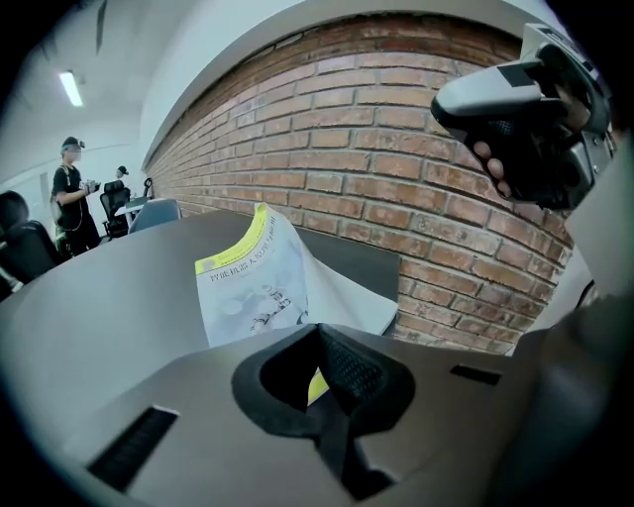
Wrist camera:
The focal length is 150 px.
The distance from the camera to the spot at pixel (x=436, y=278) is 33 cm.
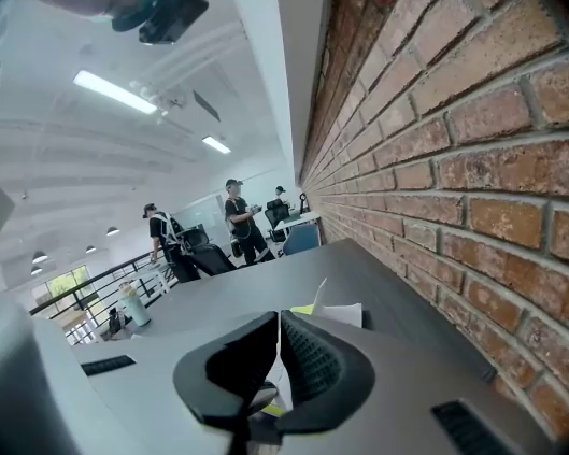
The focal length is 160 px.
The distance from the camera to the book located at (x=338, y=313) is 34 cm.
